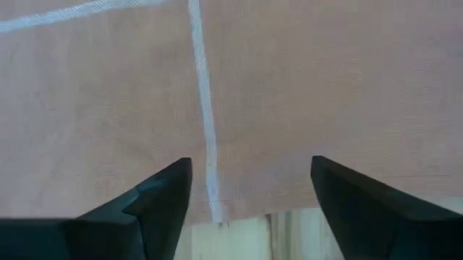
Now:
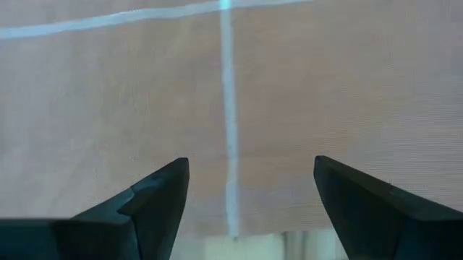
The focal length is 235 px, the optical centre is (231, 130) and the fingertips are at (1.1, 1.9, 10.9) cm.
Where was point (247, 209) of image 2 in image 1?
[229, 194]
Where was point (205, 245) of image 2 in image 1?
[191, 234]
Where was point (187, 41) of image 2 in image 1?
[155, 32]
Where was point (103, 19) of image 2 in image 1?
[68, 12]
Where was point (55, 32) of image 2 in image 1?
[18, 27]
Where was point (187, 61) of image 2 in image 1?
[157, 53]
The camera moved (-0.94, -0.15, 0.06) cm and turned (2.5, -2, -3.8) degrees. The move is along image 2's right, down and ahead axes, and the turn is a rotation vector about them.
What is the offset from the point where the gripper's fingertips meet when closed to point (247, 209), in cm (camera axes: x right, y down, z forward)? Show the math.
Match in image 1: (229, 194)
Lens distortion: small
With the camera's turn undone = (229, 194) rotated by (-2.5, 2, 3.8) degrees = (233, 205)
Parallax in x = 233 - 247 = -14 px
Pixels from centre = 233 - 231 = 2 px
Depth = (focal length · move right - pixels from centre · move ahead) / parallax = (235 · (-0.94) - 2 · 0.06) / (-14) = (-220.9 - 0.12) / (-14) = -221.02 / (-14) = 15.8 cm
Right of the camera = (x - centre x) · depth / focal length = (247 - 231) · 15.8 / 235 = 1.1 cm
Down from the camera = (y - centre y) · depth / focal length = (209 - 130) · 15.8 / 235 = 5.3 cm
From the fingertips = (right, down, depth) - fingertips = (1.1, 5.3, 15.8) - (1.1, 1.9, 10.9) = (0.0, 3.4, 4.9) cm
Between the fingers? no
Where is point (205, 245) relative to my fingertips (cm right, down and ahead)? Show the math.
Match in image 1: (191, 234)
Lens distortion: small
With the camera's turn undone = (191, 234) rotated by (-2.5, 2, 3.8) degrees = (191, 243)
Parallax in x = 191 - 205 = -14 px
Pixels from centre = 191 - 231 = -40 px
Depth = (focal length · move right - pixels from centre · move ahead) / parallax = (235 · (-0.94) - (-40) · 0.06) / (-14) = (-220.9 - (-2.4)) / (-14) = -218.5 / (-14) = 15.6 cm
Right of the camera = (x - centre x) · depth / focal length = (205 - 231) · 15.6 / 235 = -1.7 cm
Down from the camera = (y - centre y) · depth / focal length = (245 - 130) · 15.6 / 235 = 7.6 cm
From the fingertips = (right, down, depth) - fingertips = (-1.7, 7.6, 15.6) - (1.1, 1.9, 10.9) = (-2.8, 5.7, 4.7) cm
Between the fingers? no
